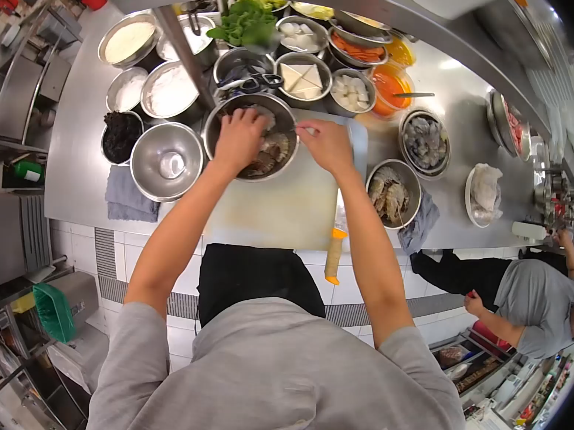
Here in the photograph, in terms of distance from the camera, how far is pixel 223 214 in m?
0.51

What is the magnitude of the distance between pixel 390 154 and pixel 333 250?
31.0cm

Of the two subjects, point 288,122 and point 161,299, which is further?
point 288,122

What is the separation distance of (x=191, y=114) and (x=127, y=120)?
0.17 metres

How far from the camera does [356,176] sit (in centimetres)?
38.2

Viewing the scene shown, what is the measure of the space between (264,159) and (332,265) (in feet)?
0.97

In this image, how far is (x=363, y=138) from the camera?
1.793ft

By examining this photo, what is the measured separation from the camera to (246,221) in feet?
1.67

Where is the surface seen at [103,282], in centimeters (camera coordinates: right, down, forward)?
(-132.2, 50.7, 119.9)

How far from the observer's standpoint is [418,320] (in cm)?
162.3

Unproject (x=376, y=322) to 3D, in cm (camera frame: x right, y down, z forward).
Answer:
(15.1, 17.8, 32.6)

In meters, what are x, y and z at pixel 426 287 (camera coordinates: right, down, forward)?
(1.146, 0.587, 1.529)

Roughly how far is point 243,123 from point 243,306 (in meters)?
0.36

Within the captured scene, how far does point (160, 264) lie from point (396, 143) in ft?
2.09

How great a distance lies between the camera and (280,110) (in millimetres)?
488

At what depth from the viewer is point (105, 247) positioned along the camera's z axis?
47.12 inches

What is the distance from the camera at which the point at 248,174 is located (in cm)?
47.2

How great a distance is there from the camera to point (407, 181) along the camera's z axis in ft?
1.86

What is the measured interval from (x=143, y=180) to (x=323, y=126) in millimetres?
371
